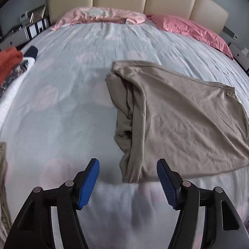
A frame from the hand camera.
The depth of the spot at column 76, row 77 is twenty-five centimetres.
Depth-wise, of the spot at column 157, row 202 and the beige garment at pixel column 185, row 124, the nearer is the spot at column 157, row 202.
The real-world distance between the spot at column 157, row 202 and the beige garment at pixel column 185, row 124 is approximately fourteen centimetres.
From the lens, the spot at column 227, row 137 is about nineteen centimetres away.
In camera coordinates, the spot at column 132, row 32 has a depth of forty-four centimetres.
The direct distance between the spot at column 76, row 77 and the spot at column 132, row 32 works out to forty-one centimetres.
